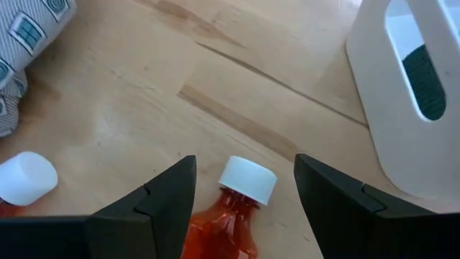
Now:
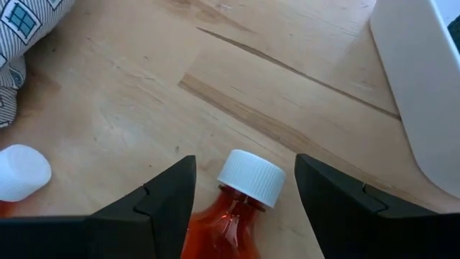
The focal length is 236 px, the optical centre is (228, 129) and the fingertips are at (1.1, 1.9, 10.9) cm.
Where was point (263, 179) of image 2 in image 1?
[258, 181]
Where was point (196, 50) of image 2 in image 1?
[194, 63]
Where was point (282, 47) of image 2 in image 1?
[272, 63]
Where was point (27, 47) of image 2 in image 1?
[33, 58]
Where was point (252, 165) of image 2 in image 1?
[249, 169]
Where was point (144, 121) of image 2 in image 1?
[146, 128]
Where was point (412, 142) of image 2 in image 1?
[377, 147]
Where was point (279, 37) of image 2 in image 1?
[270, 54]
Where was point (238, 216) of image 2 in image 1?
[236, 214]
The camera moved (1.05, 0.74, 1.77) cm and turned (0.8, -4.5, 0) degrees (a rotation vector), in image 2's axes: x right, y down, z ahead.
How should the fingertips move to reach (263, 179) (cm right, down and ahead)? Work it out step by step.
In image 1: (258, 181)
Lens distortion: small
Corrected for the turn = (258, 181) rotated by (-0.8, 4.5, 0) degrees = (277, 185)
Disparity in x = 277 − 263 = 14 px
Pixels from centre = 277 − 228 = 49 px
Depth = (focal length × move right − pixels from centre × move ahead) ÷ disparity = (236 × 1.05 − 49 × 1.77) ÷ 14 = (247.8 − 86.73) ÷ 14 = 161.07 ÷ 14 = 11.5 cm
Right of the camera = (x − centre x) × depth ÷ focal length = (263 − 228) × 11.5 ÷ 236 = 1.7 cm
Down from the camera = (y − centre y) × depth ÷ focal length = (179 − 129) × 11.5 ÷ 236 = 2.4 cm
From the fingertips = (right, down, depth) − fingertips = (1.7, 2.4, 11.5) − (1.1, 1.9, 10.9) = (0.6, 0.5, 0.6) cm
Between the fingers? yes
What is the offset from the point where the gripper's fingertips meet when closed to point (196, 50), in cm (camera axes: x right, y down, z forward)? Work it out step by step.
In image 1: (194, 63)
Lens distortion: small
Corrected for the turn = (194, 63) rotated by (-0.8, 4.5, 0) degrees = (213, 67)
Disparity in x = 213 − 196 = 17 px
Pixels from centre = 213 − 228 = -15 px
Depth = (focal length × move right − pixels from centre × move ahead) ÷ disparity = (236 × 1.05 − (-15) × 1.77) ÷ 17 = (247.8 − (-26.55)) ÷ 17 = 274.35 ÷ 17 = 16.1 cm
Right of the camera = (x − centre x) × depth ÷ focal length = (196 − 228) × 16.1 ÷ 236 = -2.2 cm
Down from the camera = (y − centre y) × depth ÷ focal length = (50 − 129) × 16.1 ÷ 236 = -5.4 cm
From the fingertips = (right, down, depth) − fingertips = (-2.2, -5.4, 16.1) − (1.1, 1.9, 10.9) = (-3.3, -7.3, 5.2) cm
Between the fingers? no
